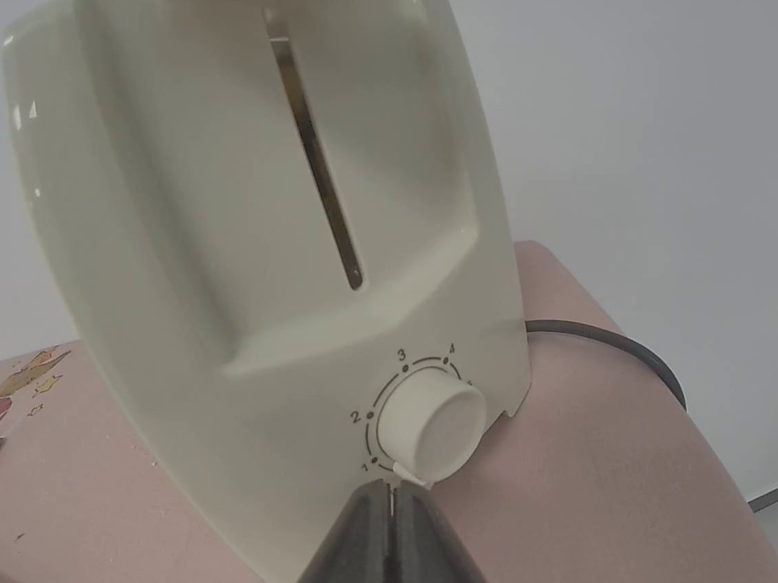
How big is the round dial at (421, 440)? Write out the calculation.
Physical size ≈ 2.7 cm
Edge pixels: (403, 474), (456, 377)
Size in pixels = sqrt((456 - 403)^2 + (474 - 377)^2) = 111 px
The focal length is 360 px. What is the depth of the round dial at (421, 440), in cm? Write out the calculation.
Depth = focal length * physical size / size in pixels = 360 * 2.7 / 111 = 8.8 cm
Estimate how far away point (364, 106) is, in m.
0.08
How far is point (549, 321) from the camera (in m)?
0.17
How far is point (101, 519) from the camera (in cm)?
12.3
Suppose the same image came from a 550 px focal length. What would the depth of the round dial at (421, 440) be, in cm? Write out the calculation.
Depth = focal length * physical size / size in pixels = 550 * 2.7 / 111 = 13.4 cm
